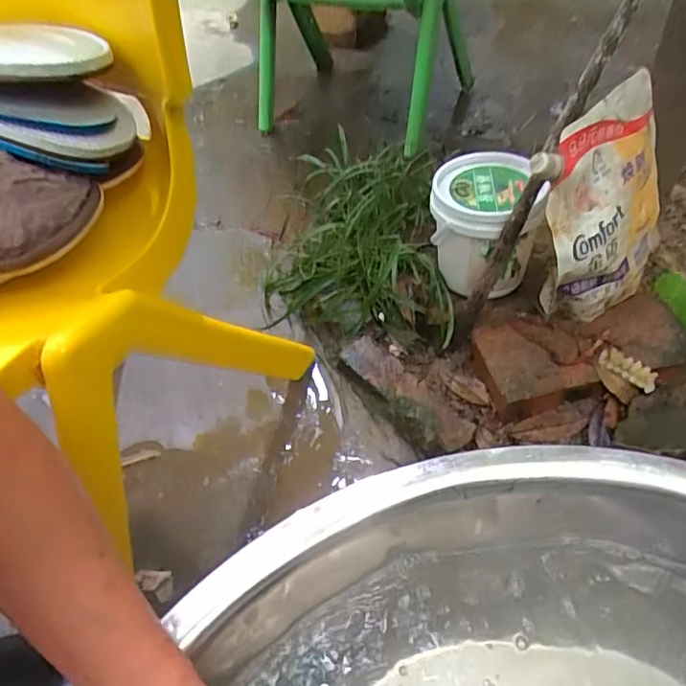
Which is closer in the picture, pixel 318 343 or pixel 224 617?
pixel 224 617

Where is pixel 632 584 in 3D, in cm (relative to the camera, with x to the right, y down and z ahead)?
(21.8, 18.2, 43.7)

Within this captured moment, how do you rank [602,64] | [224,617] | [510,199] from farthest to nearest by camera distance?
1. [510,199]
2. [602,64]
3. [224,617]

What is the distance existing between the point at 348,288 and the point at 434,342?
0.127 metres

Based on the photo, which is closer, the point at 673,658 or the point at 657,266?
the point at 673,658

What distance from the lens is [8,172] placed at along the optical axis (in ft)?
1.206

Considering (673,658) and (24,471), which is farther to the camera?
(673,658)

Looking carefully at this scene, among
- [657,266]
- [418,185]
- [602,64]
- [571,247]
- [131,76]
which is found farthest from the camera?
[418,185]

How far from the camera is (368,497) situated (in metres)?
0.406

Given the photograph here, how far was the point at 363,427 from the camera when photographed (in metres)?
0.654

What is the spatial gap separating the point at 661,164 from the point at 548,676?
0.497 meters

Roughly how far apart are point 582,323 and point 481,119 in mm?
592

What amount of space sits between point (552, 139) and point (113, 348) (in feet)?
1.331

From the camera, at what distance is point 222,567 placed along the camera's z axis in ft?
1.242

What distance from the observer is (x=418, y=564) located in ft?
1.457

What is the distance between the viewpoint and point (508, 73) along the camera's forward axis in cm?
106.0

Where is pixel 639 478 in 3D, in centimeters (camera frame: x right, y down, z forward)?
(21.1, 9.6, 41.2)

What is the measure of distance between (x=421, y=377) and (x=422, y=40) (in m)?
0.532

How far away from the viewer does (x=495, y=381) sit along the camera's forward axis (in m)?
0.618

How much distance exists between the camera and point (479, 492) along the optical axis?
0.421m

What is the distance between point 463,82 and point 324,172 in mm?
497

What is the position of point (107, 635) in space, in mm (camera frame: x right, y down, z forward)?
(-116, 144, 286)

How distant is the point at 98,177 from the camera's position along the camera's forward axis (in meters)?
0.408
